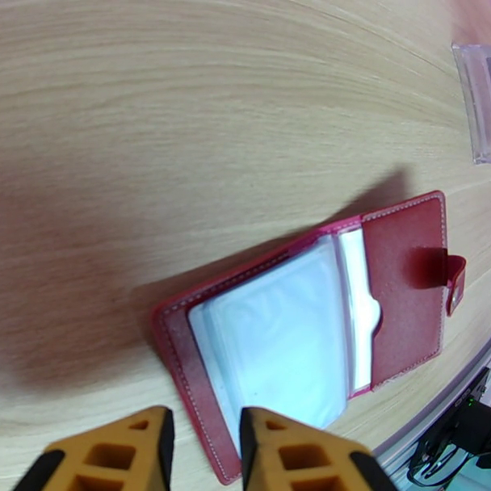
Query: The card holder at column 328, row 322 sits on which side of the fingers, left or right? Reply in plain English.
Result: The answer is right.
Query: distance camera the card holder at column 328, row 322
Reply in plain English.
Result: Roughly 13.5 cm from the viewpoint.
